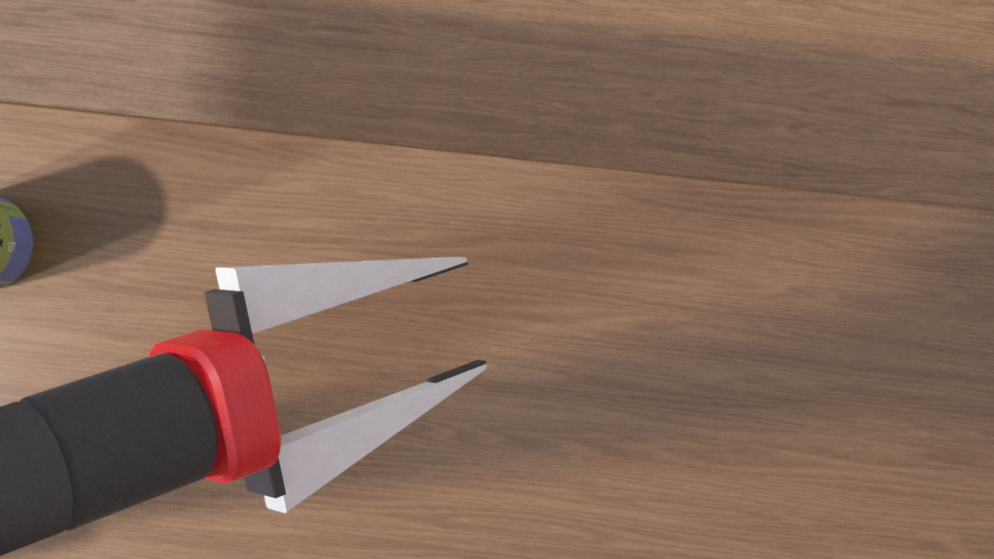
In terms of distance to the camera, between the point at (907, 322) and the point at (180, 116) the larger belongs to the point at (180, 116).
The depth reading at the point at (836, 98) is 180.4 cm.
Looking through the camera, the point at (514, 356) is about 108.3 cm away.
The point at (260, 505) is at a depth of 108.1 cm.
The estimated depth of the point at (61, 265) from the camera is 108.4 cm.
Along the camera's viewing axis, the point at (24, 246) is 106.1 cm out.
